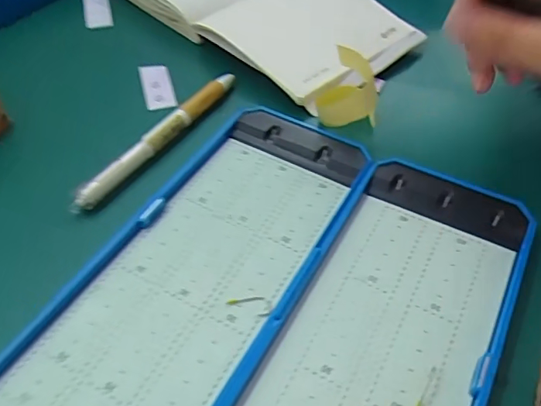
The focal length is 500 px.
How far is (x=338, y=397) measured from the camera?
0.663ft

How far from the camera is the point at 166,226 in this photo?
0.844ft

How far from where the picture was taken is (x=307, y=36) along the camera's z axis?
0.392 meters

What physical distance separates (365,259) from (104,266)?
0.127 m

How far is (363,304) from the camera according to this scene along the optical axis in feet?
0.757

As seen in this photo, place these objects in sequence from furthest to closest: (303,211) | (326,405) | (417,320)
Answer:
(303,211), (417,320), (326,405)

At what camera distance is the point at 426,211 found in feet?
0.879

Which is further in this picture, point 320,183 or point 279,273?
point 320,183

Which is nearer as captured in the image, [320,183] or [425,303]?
[425,303]

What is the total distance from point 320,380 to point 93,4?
1.166ft

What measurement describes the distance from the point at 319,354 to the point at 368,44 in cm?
24.9

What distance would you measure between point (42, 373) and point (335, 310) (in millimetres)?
127

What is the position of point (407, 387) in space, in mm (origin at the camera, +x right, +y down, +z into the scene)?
(56, 75, 205)

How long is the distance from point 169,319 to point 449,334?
0.124 meters

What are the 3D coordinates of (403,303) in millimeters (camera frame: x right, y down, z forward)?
(62, 46, 232)

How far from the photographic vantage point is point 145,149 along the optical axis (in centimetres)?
29.0

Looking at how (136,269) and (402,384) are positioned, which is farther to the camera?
(136,269)

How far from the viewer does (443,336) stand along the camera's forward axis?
22.1 centimetres

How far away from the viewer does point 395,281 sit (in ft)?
0.786

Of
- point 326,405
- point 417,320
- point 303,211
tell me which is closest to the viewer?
point 326,405

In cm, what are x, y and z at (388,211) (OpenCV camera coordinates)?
(6.4, 0.5, 27.0)

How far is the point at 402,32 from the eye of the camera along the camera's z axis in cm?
37.7

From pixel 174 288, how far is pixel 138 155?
0.301 feet
